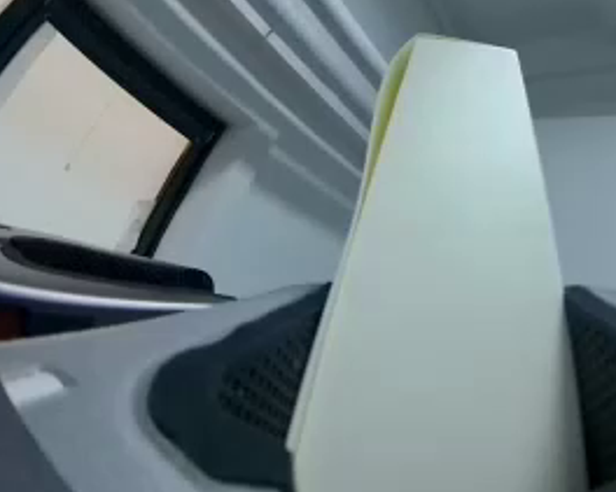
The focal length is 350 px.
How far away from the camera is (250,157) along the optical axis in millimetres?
1452

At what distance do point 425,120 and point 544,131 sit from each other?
193.5 centimetres

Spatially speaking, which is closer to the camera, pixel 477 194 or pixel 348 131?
pixel 477 194

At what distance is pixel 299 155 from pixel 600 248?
143.7 cm

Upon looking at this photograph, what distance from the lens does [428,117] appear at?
4.31 inches

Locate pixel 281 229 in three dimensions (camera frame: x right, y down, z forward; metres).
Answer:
(-0.118, -0.070, 1.652)

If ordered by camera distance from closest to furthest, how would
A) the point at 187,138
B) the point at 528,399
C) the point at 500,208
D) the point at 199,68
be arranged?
1. the point at 528,399
2. the point at 500,208
3. the point at 199,68
4. the point at 187,138

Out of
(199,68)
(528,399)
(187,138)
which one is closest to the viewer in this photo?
(528,399)

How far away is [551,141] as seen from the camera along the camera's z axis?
4.879 feet

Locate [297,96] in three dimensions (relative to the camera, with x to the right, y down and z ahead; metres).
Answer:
(-0.075, -0.645, 1.522)

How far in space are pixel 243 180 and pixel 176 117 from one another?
40.2 cm

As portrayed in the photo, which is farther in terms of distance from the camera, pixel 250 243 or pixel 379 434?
pixel 250 243

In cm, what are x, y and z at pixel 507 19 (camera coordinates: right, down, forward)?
(128.6, -150.4, 178.0)

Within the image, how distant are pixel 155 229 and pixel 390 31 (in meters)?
1.58

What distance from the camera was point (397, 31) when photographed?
5.866ft

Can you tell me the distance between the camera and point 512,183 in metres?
0.09

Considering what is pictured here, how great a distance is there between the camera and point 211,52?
1.25 m

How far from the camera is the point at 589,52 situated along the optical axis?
59.22 inches

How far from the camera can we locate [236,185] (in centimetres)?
144.4

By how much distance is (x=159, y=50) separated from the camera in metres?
1.22

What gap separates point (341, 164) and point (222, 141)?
618mm

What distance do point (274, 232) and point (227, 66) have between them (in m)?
0.71

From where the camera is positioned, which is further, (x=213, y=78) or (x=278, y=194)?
(x=278, y=194)
